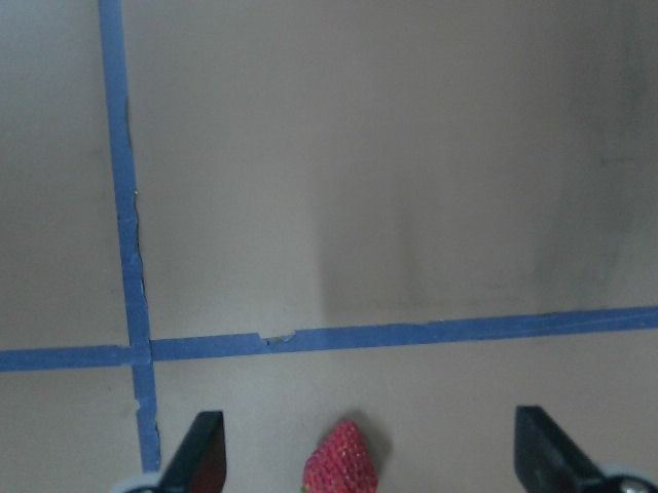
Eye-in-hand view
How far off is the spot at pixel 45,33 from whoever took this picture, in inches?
8.2 in.
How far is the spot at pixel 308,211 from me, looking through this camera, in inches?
8.2 in.
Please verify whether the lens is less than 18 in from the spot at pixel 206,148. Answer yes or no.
Yes.
